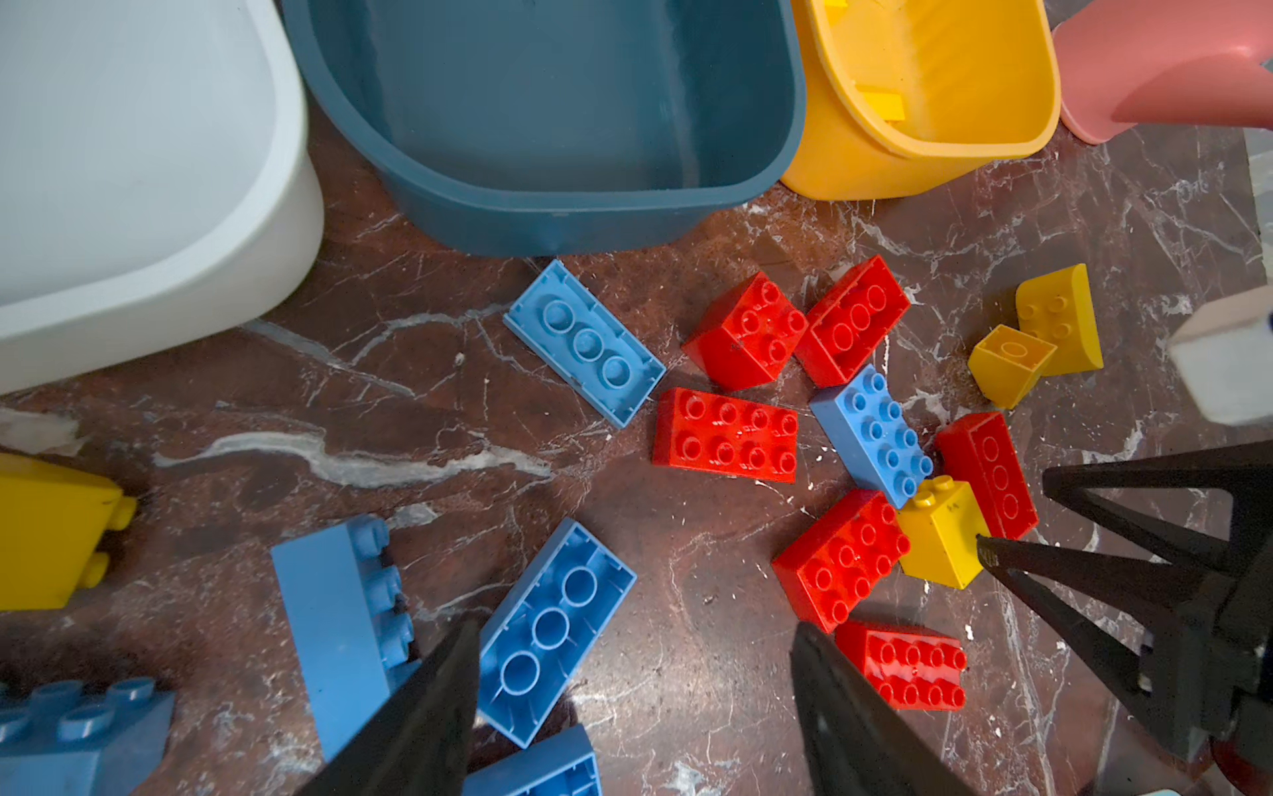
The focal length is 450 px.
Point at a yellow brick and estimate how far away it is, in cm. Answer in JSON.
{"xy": [1054, 300], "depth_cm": 28.2}
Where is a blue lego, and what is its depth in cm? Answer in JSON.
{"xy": [559, 319], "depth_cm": 18.6}
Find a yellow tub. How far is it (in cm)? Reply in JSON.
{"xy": [935, 87], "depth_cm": 27.8}
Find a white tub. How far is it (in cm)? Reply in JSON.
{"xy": [161, 203], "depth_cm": 14.8}
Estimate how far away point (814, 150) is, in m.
0.207
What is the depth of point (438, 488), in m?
0.170
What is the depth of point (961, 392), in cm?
27.7
